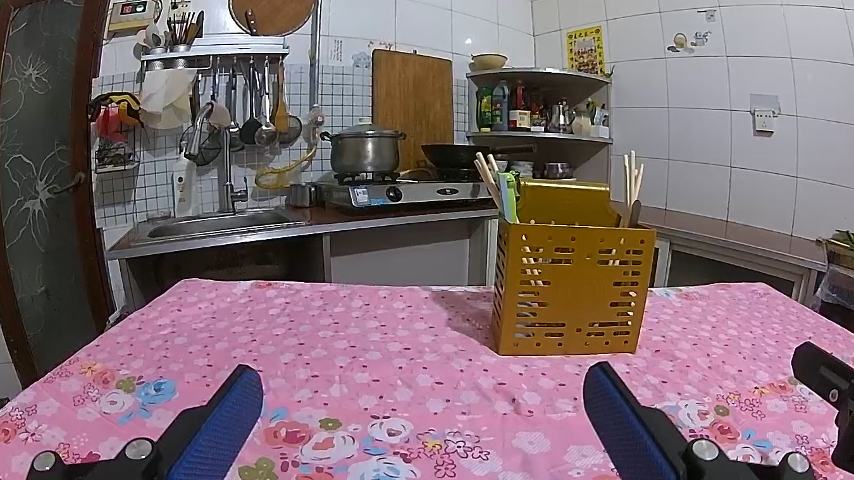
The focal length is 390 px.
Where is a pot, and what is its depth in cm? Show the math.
Location: (358, 151)
Edge pixels: (362, 125), (364, 174)
Span in the image = sqrt((364 - 362)**2 + (174 - 125)**2) = 49 px
Real span ~ 16.8 cm
Depth = focal length * real span / span in the image = 390 * 16.8 / 49 = 133.7 cm
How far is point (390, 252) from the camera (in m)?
1.258
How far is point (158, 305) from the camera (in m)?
0.434
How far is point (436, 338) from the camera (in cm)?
39.9
